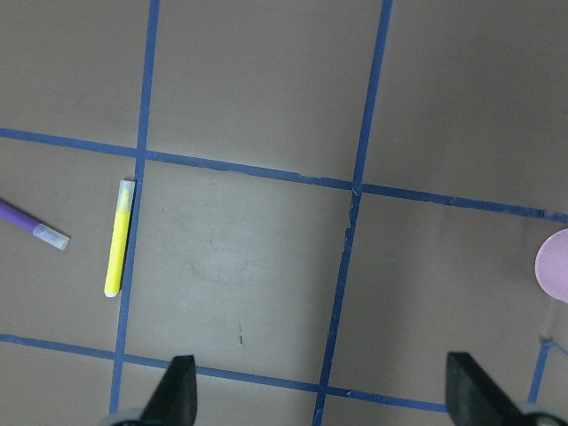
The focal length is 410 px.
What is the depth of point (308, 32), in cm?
43.1
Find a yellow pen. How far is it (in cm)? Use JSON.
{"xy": [113, 280], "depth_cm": 46.3}
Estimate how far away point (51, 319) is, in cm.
48.2
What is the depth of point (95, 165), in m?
0.458
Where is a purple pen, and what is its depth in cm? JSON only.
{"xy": [11, 213], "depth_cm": 45.6}
